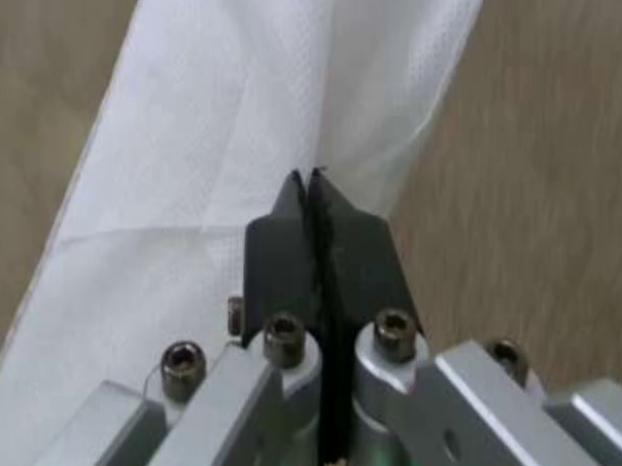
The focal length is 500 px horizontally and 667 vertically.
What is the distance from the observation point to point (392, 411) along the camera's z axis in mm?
90

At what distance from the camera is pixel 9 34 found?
0.515m

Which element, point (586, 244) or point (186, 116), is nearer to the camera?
point (186, 116)

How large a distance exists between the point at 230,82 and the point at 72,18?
1.341ft

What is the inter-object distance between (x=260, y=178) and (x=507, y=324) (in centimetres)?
14.4

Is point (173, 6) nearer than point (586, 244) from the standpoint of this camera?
Yes

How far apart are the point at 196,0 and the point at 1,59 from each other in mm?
468

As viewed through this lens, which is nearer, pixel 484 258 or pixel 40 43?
pixel 484 258

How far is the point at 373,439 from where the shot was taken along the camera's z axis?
9.4 cm

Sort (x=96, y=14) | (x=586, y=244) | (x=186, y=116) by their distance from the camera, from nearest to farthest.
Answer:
(x=186, y=116) < (x=586, y=244) < (x=96, y=14)

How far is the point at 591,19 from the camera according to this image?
10.41 inches

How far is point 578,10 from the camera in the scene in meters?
0.269

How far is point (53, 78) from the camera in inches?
17.73

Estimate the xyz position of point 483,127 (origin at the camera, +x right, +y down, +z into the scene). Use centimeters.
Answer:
(8.8, -4.1, 26.8)

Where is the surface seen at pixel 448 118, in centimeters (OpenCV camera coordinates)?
(7.3, -4.7, 27.8)

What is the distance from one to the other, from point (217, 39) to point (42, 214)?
31.1 cm

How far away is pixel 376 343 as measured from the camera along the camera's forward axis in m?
0.092

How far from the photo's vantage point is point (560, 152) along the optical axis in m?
0.249

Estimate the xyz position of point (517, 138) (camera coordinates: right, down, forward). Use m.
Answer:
(0.102, -0.036, 0.259)

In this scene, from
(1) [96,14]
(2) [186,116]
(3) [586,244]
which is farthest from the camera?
(1) [96,14]

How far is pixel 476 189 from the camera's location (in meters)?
0.259

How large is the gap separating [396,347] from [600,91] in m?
0.213
